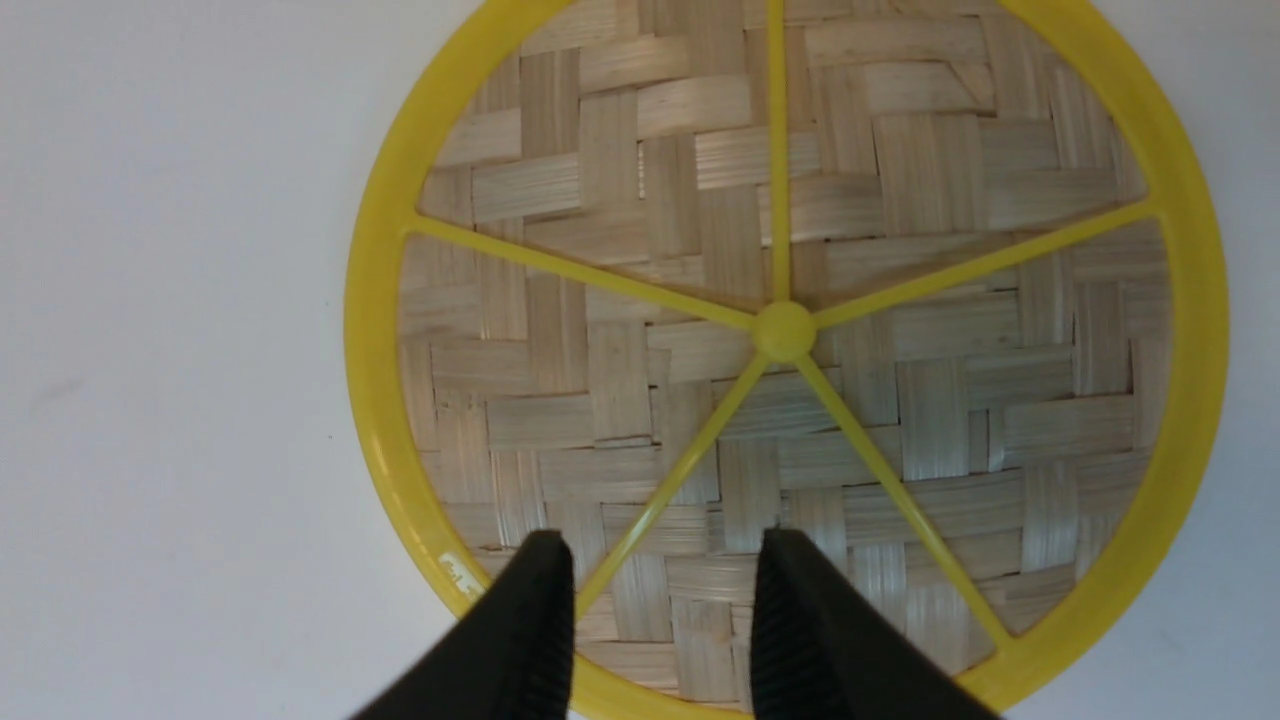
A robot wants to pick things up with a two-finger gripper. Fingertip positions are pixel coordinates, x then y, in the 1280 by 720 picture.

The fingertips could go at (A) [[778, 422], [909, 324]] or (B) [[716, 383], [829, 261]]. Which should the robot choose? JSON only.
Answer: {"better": "B", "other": "slips"}

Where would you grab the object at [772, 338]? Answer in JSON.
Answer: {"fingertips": [[724, 386], [848, 284]]}

